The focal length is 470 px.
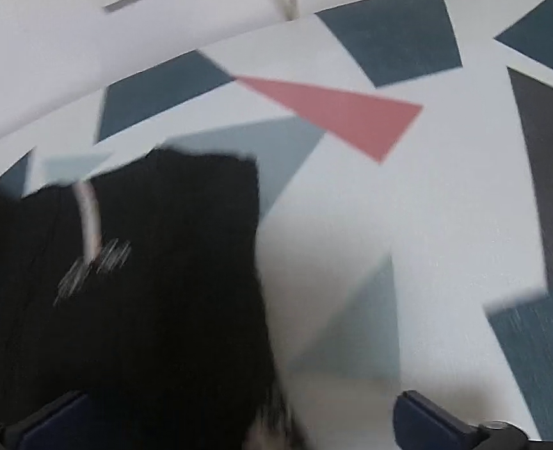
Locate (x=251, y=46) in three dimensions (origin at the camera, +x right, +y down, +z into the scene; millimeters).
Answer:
(-17, -137, 352)

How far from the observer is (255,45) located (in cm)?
35.2

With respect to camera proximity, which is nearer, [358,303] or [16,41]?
[358,303]

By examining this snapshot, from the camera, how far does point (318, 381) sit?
18.7 cm

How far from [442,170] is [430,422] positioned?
0.532 ft

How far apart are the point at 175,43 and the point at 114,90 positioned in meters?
0.062

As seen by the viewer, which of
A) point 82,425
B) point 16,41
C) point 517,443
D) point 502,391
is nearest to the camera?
point 517,443

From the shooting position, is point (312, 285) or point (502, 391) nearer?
point (502, 391)

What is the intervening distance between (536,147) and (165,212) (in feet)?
0.664

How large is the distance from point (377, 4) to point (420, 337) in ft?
0.915

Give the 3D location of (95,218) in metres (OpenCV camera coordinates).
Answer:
(-0.104, -0.005, 0.263)

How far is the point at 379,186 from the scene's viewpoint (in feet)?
0.789

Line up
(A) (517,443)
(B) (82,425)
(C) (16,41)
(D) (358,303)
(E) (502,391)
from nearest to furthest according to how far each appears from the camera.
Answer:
(A) (517,443)
(B) (82,425)
(E) (502,391)
(D) (358,303)
(C) (16,41)

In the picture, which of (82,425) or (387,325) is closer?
(82,425)

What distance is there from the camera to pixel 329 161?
259 millimetres

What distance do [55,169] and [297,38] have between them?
202 millimetres

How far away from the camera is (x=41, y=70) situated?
352 mm

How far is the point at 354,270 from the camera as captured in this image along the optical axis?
215 mm

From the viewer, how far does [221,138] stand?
291 mm

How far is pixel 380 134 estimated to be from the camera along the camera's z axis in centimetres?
26.2

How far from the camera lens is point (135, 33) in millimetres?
354

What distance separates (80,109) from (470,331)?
328mm

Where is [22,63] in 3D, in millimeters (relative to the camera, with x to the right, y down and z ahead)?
(-206, -140, 343)
